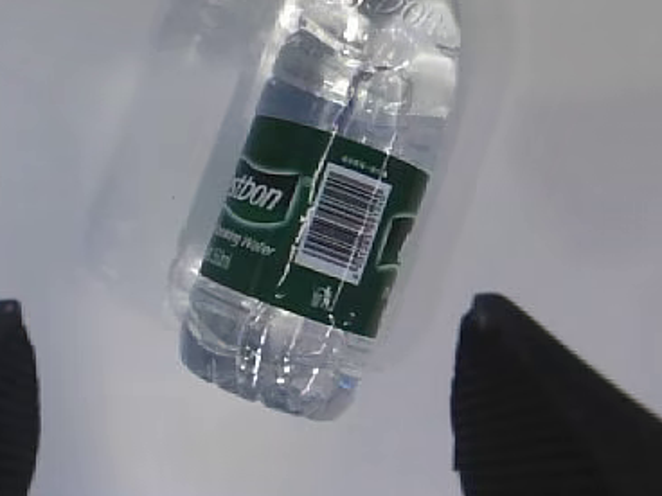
distance from camera to the bottle near (x=326, y=209), in cm? No need to be exact.
Answer: 26 centimeters.
Does the end effector need a leftward or rightward shift to align with the bottle near (x=326, y=209)?
Answer: Right.
